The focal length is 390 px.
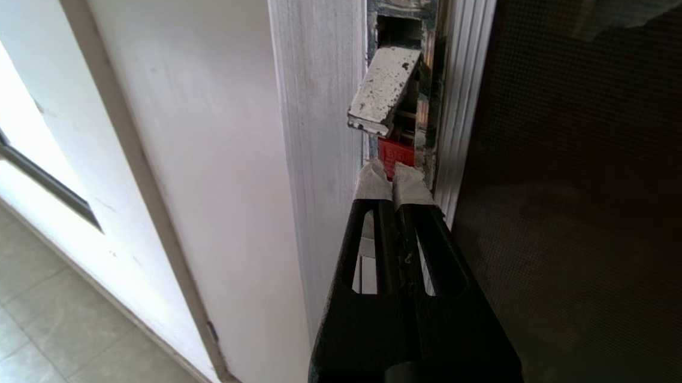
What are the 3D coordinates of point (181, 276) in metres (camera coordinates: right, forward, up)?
(-0.408, 0.997, -0.218)

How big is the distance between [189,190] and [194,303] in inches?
18.44

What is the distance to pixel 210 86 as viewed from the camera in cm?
52.4

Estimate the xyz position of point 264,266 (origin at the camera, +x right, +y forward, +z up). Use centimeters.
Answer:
(-13.9, 70.8, -13.7)

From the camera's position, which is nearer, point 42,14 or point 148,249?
point 42,14

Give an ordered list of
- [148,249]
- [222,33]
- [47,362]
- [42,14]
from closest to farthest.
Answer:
[222,33], [42,14], [148,249], [47,362]

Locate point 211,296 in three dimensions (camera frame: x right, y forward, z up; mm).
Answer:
(-330, 990, -268)

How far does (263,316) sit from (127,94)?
0.51 metres

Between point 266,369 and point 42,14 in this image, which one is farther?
point 266,369

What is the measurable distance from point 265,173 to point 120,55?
32.3 centimetres

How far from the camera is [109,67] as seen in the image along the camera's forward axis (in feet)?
2.22

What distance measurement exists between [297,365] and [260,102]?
64.4 centimetres

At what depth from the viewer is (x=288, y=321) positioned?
2.522 feet

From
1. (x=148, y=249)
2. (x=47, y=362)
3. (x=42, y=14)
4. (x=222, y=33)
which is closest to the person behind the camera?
(x=222, y=33)

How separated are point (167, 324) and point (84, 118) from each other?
0.80 metres

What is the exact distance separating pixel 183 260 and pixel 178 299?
158mm

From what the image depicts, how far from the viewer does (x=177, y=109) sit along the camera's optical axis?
607mm

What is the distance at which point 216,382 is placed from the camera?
131.2 cm

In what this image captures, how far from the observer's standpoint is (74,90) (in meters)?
0.74

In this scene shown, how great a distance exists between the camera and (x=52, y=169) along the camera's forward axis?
4.840 ft

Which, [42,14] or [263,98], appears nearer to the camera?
[263,98]

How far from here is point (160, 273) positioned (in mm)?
1034

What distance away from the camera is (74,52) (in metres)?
0.66
